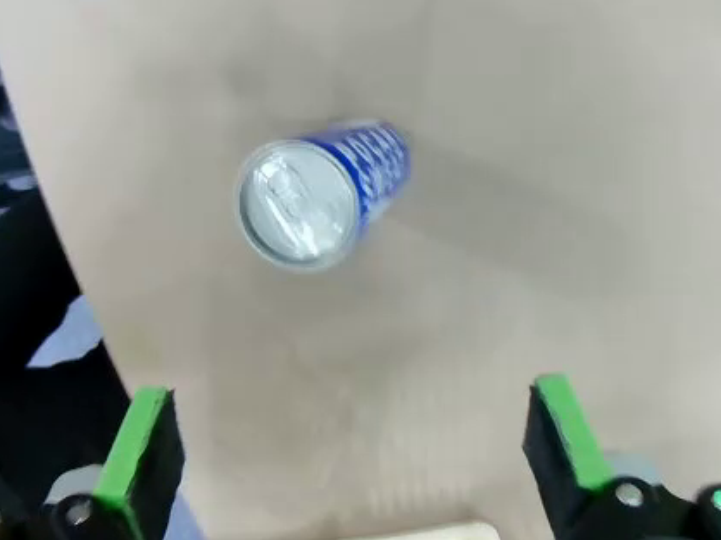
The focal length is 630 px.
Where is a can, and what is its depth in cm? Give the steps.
Pixel: (311, 190)
Opposite edges: (311, 136), (342, 258)
Apparent size = √((342 - 311)² + (258 - 136)²) = 126 px
Physical size ≈ 5.0 cm
Distance = focal length · physical size / apparent size = 630 · 5.0 / 126 = 25.0 cm
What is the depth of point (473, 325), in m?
0.377
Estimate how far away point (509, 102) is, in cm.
34.2
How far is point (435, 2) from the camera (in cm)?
33.9
